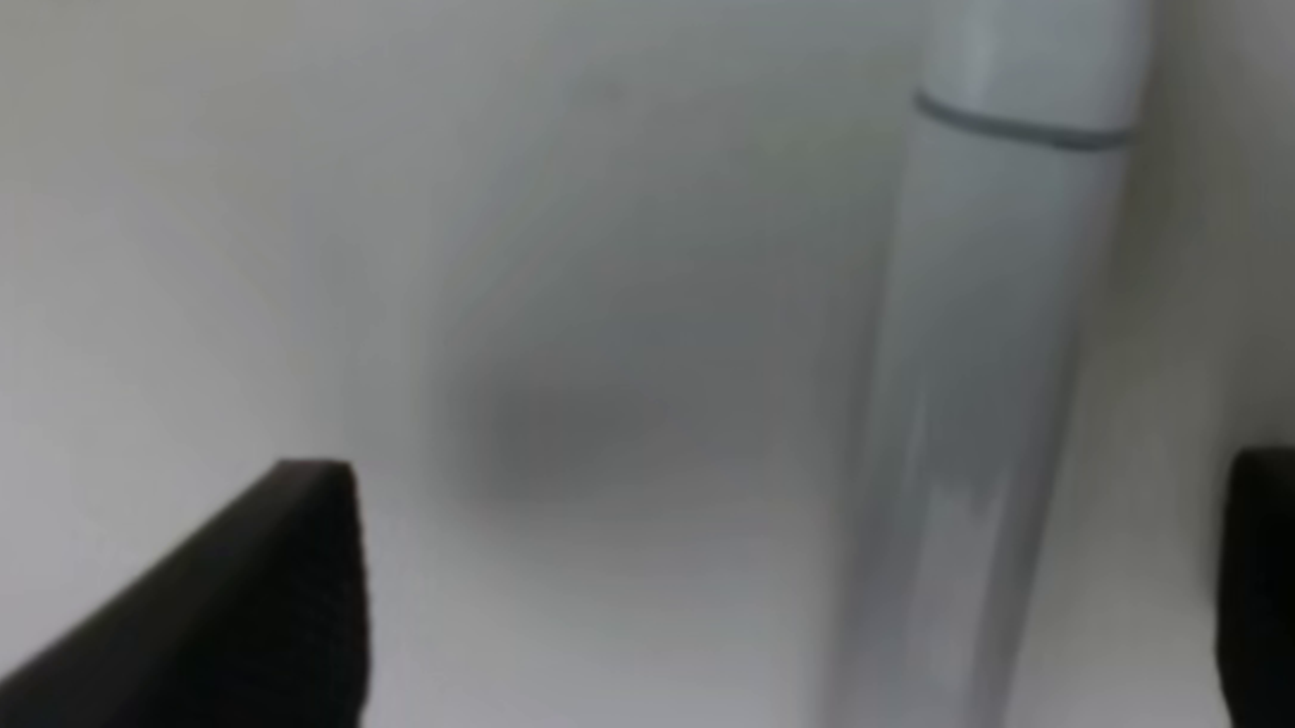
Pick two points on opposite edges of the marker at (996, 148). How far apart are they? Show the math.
Actual span ~ 1.8 cm
Edge pixels: (910, 130), (1124, 177)
Span in pixels = sqrt((1124 - 910)**2 + (177 - 130)**2) = 219 px
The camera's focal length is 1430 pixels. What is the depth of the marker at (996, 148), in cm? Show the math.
Depth = focal length * actual span / span in pixels = 1430 * 1.8 / 219 = 11.8 cm
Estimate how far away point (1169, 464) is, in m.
0.131
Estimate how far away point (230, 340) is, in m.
0.137
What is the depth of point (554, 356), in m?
0.134
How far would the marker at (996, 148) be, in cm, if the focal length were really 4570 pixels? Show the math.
Depth = focal length * actual span / span in pixels = 4570 * 1.8 / 219 = 37.6 cm
